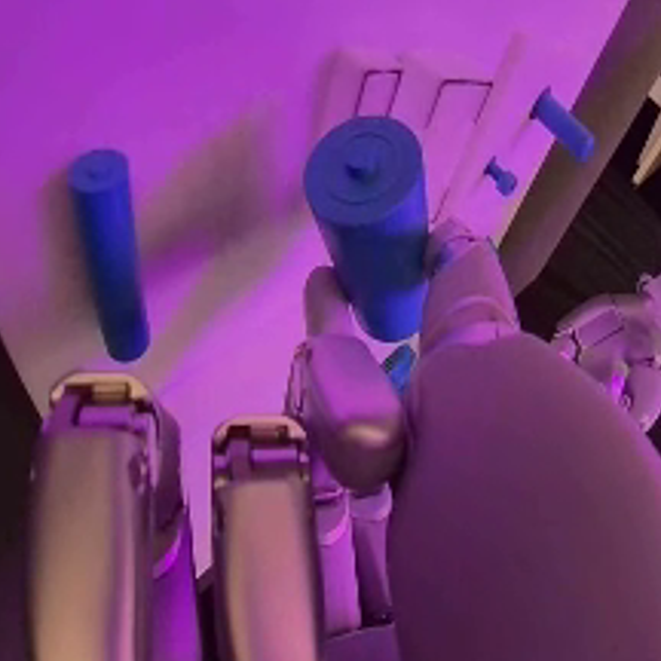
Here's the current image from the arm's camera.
How long would a straight line from the thinner blue peg @ (105,246) to the surface at (631,16) be? Answer: It comes to 16 inches.
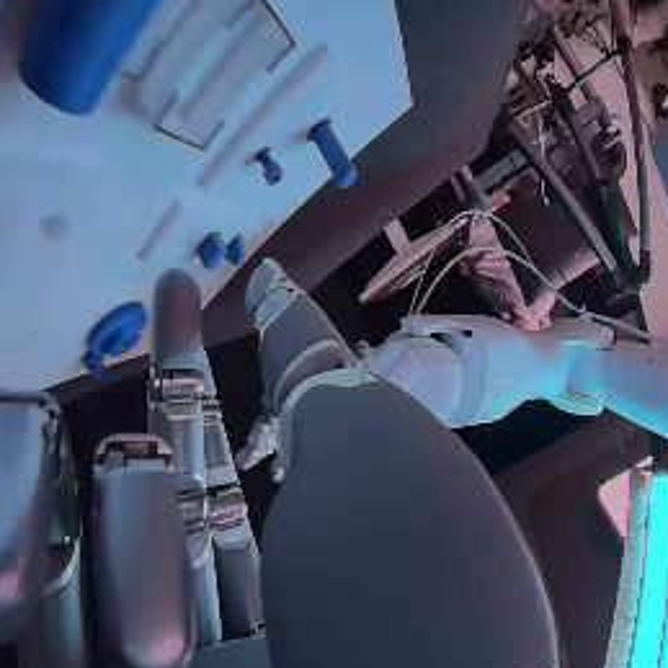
How long would a straight line from the surface at (535,194) to the surface at (553,522) be? Answer: It comes to 81 inches.
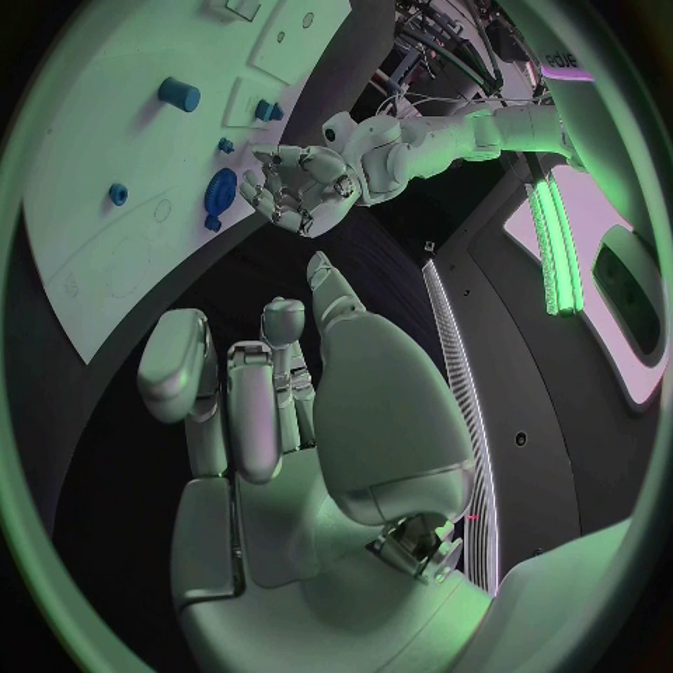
How long would a straight line from the surface at (177,254) to the surface at (208,198) be? Answer: It comes to 3 inches.
